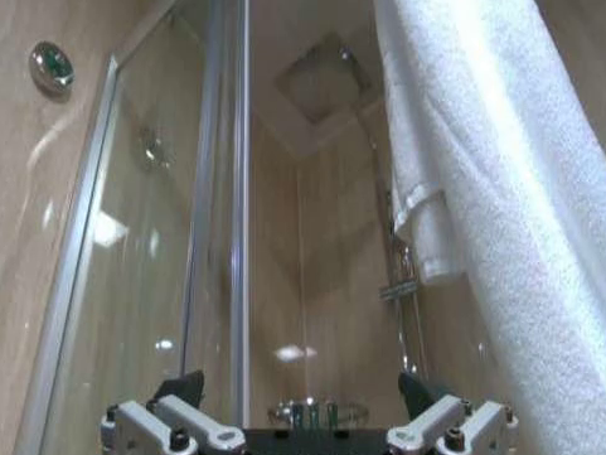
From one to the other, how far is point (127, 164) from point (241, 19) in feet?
1.093

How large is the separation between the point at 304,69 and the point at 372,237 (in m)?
0.471

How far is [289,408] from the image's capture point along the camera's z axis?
1195 millimetres

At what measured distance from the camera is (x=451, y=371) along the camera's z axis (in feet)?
3.615

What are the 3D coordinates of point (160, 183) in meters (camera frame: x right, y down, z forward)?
(-0.267, -0.061, 0.758)

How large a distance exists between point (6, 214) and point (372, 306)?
970mm

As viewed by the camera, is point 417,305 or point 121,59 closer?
point 121,59

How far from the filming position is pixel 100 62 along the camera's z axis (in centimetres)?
100.7

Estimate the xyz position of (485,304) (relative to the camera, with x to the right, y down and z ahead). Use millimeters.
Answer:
(169, 54, 389)

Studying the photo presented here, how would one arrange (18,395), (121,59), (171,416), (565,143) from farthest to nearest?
(121,59) → (18,395) → (565,143) → (171,416)

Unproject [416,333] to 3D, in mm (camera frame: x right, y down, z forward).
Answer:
(318, 225, 1173)

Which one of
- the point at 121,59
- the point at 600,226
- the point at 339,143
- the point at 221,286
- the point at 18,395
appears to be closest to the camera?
the point at 600,226

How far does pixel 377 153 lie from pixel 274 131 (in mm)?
395

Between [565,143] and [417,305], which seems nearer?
[565,143]

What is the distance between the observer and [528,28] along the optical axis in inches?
19.13

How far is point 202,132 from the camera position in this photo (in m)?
0.637

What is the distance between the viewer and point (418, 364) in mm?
1150

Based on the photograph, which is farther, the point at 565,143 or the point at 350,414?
the point at 350,414

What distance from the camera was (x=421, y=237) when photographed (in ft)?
1.694

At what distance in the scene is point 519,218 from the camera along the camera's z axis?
0.390 m

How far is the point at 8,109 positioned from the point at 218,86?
45.8 cm

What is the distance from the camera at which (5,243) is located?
716 mm

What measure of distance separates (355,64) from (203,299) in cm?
79.3
